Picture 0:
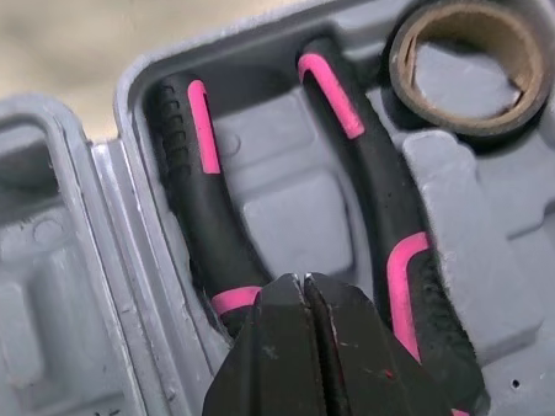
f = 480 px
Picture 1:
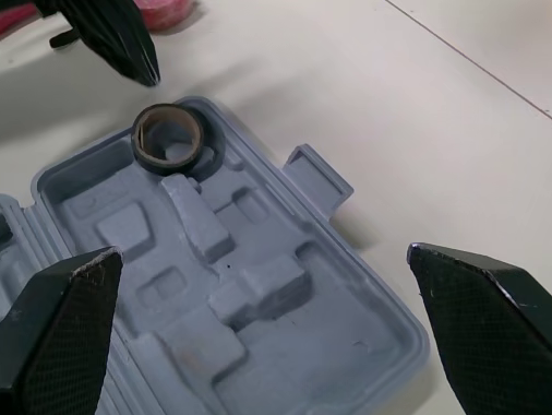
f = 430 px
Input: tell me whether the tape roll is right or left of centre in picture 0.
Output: Right.
